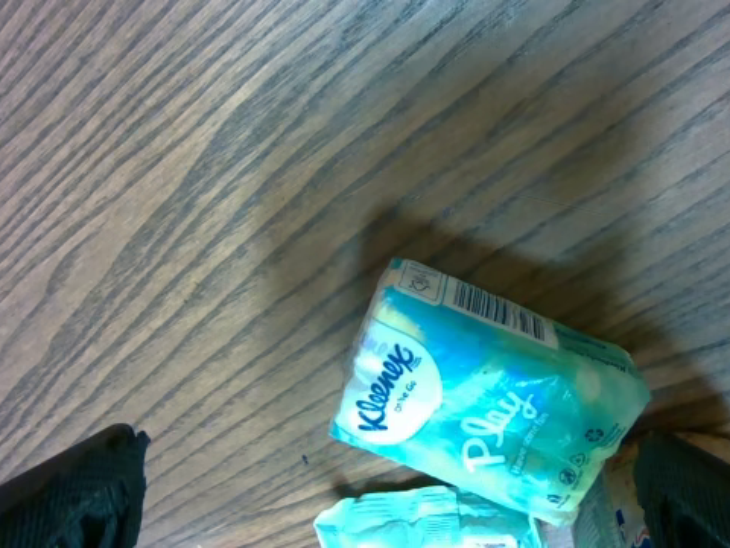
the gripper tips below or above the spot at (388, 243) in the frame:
below
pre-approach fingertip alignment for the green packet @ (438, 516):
13 millimeters to the right; 88 millimeters down
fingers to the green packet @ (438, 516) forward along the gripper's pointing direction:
57 millimeters
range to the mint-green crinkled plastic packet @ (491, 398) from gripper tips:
32 millimeters
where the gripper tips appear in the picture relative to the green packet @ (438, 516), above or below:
above
